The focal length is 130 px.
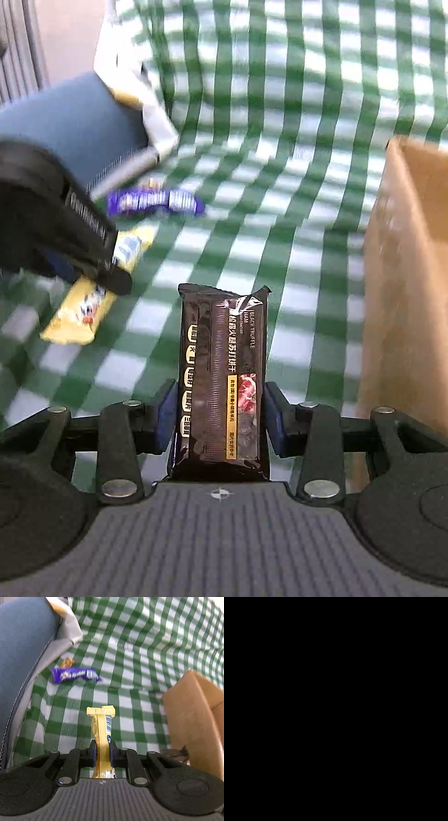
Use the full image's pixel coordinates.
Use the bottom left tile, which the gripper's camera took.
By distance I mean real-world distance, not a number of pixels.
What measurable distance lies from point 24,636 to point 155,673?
39.5cm

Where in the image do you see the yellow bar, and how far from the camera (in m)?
[101,733], 0.143 m

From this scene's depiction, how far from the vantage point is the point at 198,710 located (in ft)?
0.742

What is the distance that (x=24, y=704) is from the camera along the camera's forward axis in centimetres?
19.8

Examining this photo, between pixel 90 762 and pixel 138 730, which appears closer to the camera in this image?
pixel 90 762

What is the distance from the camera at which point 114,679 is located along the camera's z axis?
332 mm

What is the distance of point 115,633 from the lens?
1.387 feet

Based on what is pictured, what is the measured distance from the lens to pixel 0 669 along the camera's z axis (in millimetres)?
118

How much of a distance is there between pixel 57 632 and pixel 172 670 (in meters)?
0.445

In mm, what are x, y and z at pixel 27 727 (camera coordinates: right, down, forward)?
(-133, 28, 170)

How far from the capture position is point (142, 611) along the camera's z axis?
0.338 m

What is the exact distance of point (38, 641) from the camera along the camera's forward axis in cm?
22.0

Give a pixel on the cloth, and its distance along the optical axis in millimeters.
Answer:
(124, 693), 321 millimeters

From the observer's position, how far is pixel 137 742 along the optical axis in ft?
0.864

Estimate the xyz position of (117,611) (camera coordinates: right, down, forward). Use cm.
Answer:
(2.5, -33.1, 34.5)

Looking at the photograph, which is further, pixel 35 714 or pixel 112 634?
pixel 112 634

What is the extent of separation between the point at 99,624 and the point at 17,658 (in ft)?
1.117

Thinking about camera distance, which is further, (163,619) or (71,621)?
(163,619)

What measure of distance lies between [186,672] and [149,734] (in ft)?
0.596
